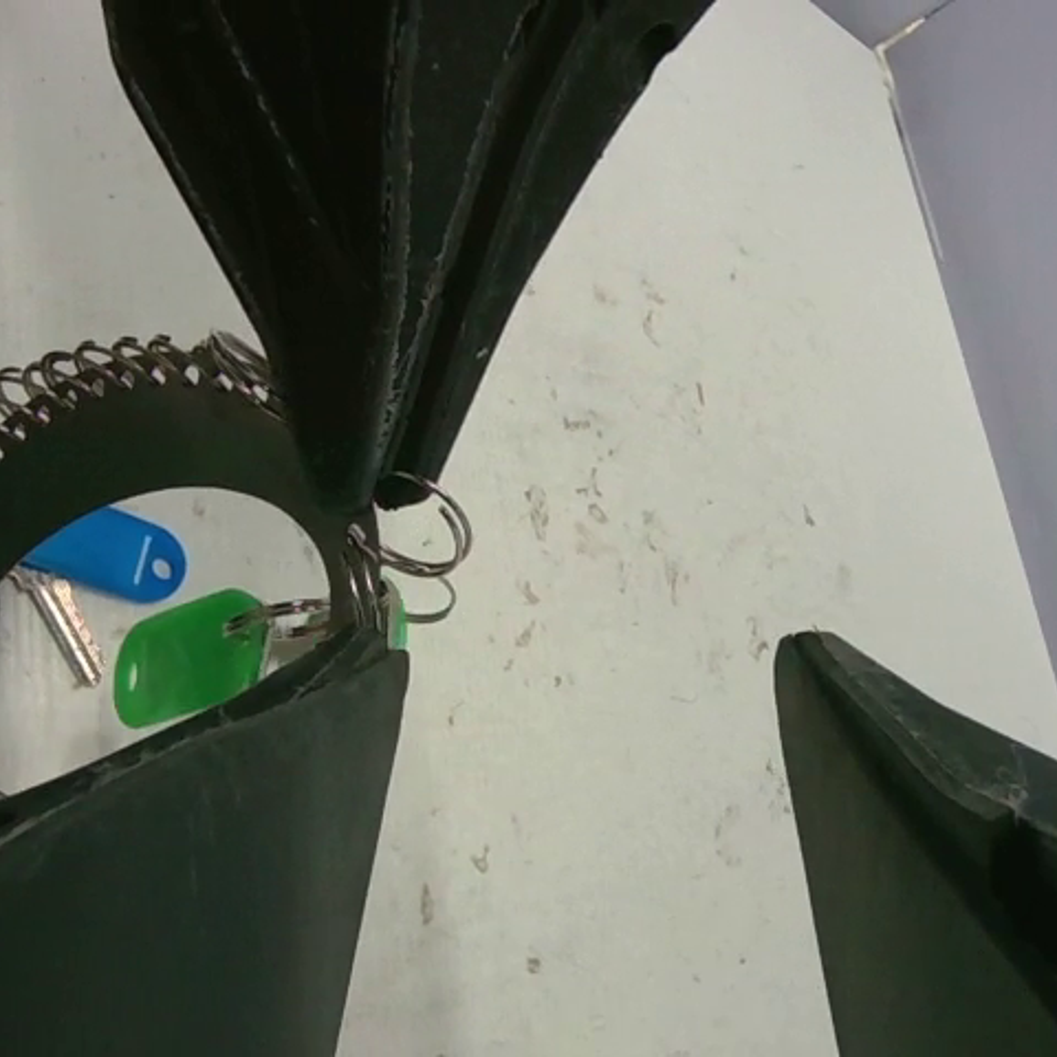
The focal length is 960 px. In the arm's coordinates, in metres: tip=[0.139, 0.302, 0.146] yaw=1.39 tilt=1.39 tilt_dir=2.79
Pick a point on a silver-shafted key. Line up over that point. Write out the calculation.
Silver-shafted key: pixel (45, 589)
Where the gripper would land: (196, 780)
Gap right in the image ≈ -0.046 m
Gap up in the image ≈ 0.041 m
Image right, in the arm's axes = (cos(yaw), sin(yaw)) = (cos(1.39), sin(1.39)) = (0.180, 0.984)
Image up, in the arm's axes = (-sin(yaw), cos(yaw)) = (-0.984, 0.180)
Move = gap right * image right + gap up * image up = -0.046 * (0.180, 0.984) + 0.041 * (-0.984, 0.180) = (-0.049, -0.038) m
Goal = tip + move = (0.139, 0.302) + (-0.049, -0.038) = (0.090, 0.264) m
Distance to move = sqrt((-0.049)^2 + (-0.038)^2) = 0.062 m
Already lined up (within 0.02 m)? 0.062 >= 0.02, so no
